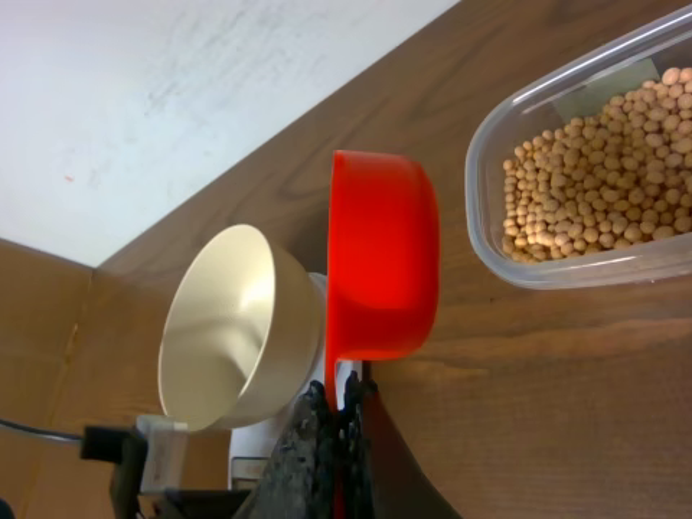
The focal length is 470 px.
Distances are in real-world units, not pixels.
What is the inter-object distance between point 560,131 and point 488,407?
6.64 inches

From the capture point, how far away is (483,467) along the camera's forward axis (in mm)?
283

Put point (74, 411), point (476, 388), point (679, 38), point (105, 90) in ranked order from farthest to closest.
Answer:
point (74, 411)
point (105, 90)
point (476, 388)
point (679, 38)

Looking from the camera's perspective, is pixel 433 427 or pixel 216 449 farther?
pixel 216 449

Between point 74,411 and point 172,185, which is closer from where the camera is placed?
point 172,185

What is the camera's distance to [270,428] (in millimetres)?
396

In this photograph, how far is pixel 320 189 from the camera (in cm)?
50.5

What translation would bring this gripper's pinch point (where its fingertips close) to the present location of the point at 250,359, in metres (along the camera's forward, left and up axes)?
(0.327, 0.083, -0.057)

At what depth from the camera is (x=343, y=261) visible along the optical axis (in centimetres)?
8.8

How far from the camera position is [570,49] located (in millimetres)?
339

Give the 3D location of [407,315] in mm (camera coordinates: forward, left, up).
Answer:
(90, -12, -11)

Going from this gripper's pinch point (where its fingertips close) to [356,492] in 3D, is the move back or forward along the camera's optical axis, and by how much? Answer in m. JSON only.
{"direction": "back", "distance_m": 0.032}

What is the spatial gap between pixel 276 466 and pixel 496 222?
219 millimetres

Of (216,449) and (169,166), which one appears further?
(169,166)

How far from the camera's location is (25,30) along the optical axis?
1.608ft

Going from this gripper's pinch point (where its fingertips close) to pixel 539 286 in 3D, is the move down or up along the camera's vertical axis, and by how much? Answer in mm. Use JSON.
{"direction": "up", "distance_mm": 22}

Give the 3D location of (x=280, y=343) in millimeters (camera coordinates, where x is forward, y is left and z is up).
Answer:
(314, 44, -57)

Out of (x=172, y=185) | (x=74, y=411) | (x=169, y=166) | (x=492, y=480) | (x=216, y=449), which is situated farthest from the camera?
(x=74, y=411)

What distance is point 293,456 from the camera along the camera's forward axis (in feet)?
0.237

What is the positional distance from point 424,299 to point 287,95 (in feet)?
1.704

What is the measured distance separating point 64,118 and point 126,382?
0.395 metres

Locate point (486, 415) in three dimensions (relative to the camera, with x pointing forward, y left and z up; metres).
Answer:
(0.292, -0.086, -0.096)

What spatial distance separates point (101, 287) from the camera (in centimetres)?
97.0

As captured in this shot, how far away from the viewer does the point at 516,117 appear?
0.887 ft

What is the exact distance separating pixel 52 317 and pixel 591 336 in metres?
1.052

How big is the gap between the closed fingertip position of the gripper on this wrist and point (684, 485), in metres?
0.210

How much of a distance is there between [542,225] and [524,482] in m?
0.142
